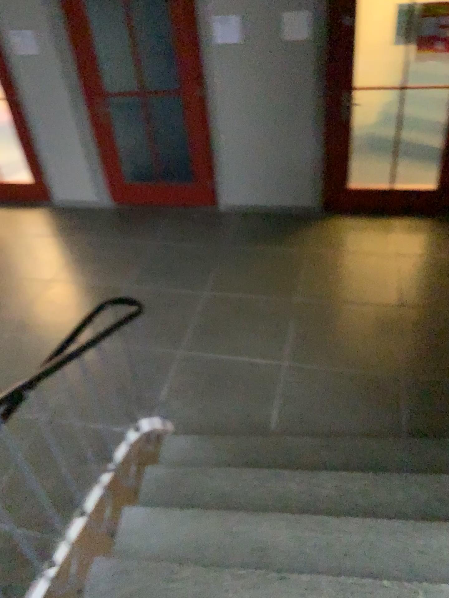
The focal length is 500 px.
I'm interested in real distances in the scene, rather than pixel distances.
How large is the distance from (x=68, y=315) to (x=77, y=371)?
2.32ft

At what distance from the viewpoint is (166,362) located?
3449 mm

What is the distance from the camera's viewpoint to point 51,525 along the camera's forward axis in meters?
2.54

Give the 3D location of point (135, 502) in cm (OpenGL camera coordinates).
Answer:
(-39, -94, -226)

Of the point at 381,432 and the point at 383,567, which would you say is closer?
the point at 383,567

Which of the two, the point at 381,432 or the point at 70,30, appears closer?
the point at 381,432

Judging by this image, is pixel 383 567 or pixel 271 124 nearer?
pixel 383 567

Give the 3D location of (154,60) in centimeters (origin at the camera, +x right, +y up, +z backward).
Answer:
(-60, 201, -438)

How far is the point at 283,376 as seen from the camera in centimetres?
326

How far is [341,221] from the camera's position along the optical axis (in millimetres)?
4668

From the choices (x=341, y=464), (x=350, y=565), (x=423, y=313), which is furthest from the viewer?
(x=423, y=313)

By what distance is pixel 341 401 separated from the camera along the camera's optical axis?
304 centimetres

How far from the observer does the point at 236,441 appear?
271 cm

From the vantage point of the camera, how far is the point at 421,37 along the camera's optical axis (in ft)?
12.6

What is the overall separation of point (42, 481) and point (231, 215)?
9.95 feet

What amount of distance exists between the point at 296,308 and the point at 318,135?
1658 mm

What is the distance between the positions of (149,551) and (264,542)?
44 centimetres

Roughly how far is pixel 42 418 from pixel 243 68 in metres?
3.11

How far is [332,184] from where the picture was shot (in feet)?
15.3

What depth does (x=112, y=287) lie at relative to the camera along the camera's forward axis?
4199 mm

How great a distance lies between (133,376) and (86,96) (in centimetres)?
281

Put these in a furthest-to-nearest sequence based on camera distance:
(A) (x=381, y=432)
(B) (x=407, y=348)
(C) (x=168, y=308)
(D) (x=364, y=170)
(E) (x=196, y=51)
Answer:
(D) (x=364, y=170) → (E) (x=196, y=51) → (C) (x=168, y=308) → (B) (x=407, y=348) → (A) (x=381, y=432)

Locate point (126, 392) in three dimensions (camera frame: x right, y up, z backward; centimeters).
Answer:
(-63, -64, -325)
